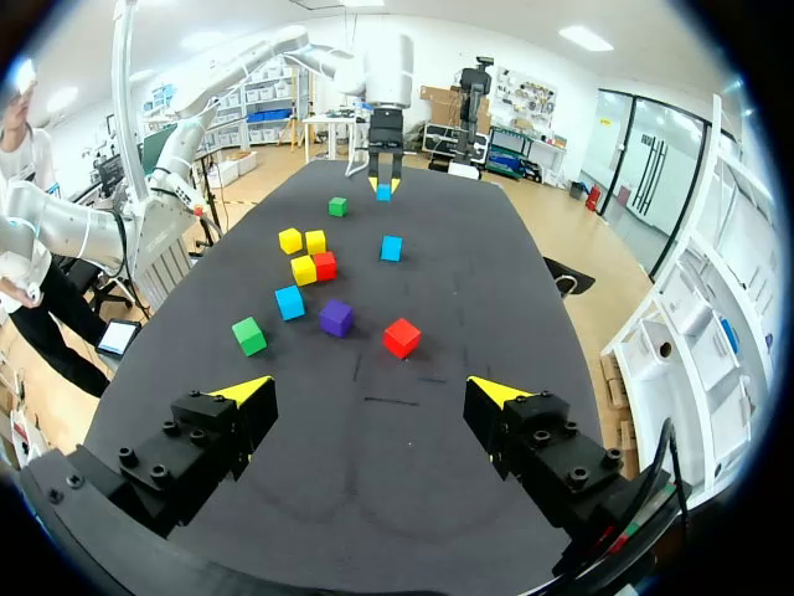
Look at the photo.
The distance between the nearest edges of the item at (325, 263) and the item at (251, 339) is 0.122 metres.
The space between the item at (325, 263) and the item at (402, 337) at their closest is 0.132 metres.
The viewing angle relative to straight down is 45°.
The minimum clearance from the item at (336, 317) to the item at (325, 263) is 0.077 metres.
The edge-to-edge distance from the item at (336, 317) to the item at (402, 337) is 0.044 metres.
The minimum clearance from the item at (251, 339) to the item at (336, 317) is 0.070 metres.
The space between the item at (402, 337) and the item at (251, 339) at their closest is 0.139 metres.
